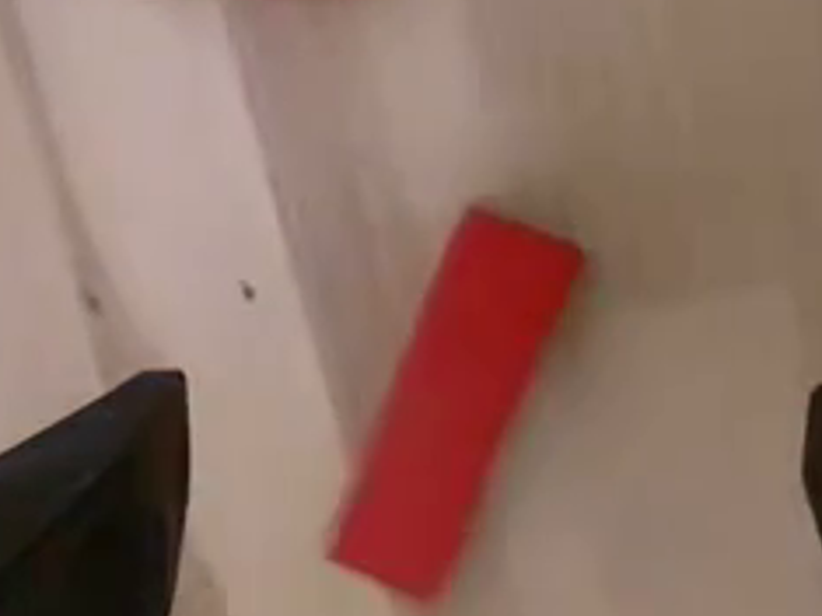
max dimension of the lone red block (centimetres): 8.0
the lone red block est. width (centimetres): 2.6
